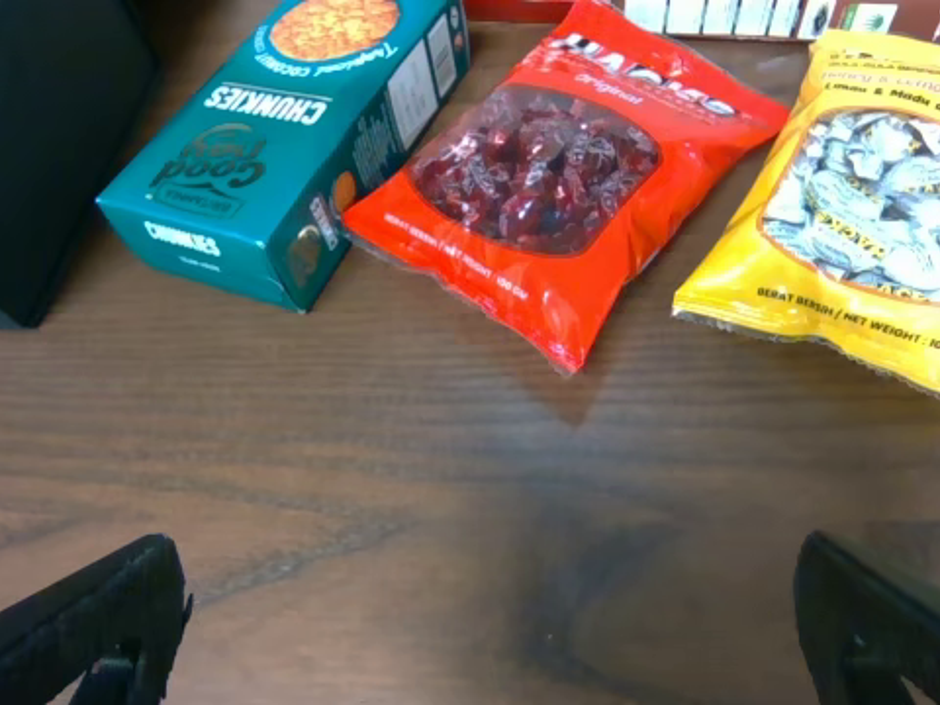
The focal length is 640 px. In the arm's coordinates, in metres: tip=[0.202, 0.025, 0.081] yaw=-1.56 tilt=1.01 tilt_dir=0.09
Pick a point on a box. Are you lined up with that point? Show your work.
Box: at (0, 108)
Spot straight below the gripper: (523, 665)
Gap right in the image ~ -0.192 m
Gap up in the image ~ 0.186 m
Image right, in the arm's axes = (cos(yaw), sin(yaw)) = (cos(-1.56), sin(-1.56)) = (0.011, -1.000)
Image up, in the arm's axes = (-sin(yaw), cos(yaw)) = (1.000, 0.011)
Move = gap right * image right + gap up * image up = -0.192 * (0.011, -1.000) + 0.186 * (1.000, 0.011) = (0.184, 0.194) m
Target = tip + move = (0.202, 0.025) + (0.184, 0.194) = (0.386, 0.219) m
Length of the move = sqrt(0.184**2 + 0.194**2) = 0.267 m
Lined up (within 0.02 m)? 0.267 >= 0.02, so no
